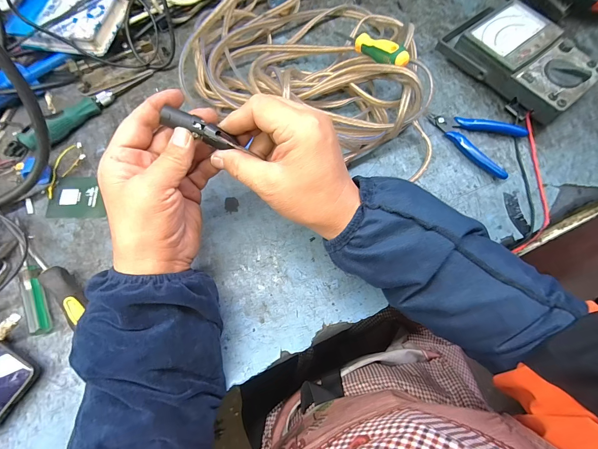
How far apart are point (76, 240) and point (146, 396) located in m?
0.231

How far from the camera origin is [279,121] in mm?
217

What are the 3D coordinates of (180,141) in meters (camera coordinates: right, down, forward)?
(-0.100, -0.070, 0.245)

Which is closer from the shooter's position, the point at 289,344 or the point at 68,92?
the point at 289,344

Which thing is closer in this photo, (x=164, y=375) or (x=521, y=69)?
(x=164, y=375)

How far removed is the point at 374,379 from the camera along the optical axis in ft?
1.431

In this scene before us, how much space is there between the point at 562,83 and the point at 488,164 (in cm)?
14.2

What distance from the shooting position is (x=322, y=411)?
0.365m

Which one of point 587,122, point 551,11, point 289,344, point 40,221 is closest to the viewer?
point 289,344

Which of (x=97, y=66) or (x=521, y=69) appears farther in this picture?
(x=97, y=66)

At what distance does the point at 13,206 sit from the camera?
1.202 ft

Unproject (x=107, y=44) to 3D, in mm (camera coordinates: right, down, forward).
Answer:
(-258, -241, 391)

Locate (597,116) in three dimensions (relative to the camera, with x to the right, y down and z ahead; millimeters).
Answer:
(420, -151, 410)

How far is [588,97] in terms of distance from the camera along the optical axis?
0.420 meters

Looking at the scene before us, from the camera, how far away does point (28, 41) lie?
1.322 feet

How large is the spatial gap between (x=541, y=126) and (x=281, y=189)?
1.327 feet

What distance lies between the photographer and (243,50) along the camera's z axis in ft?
1.363

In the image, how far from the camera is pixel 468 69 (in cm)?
41.8

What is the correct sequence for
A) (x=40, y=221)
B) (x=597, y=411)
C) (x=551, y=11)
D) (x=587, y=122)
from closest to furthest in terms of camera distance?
(x=597, y=411)
(x=40, y=221)
(x=587, y=122)
(x=551, y=11)

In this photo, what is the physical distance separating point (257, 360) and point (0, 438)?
263 mm

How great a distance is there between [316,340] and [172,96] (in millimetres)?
276

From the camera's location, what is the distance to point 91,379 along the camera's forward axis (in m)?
0.217

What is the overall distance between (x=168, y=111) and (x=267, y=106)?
0.285 ft
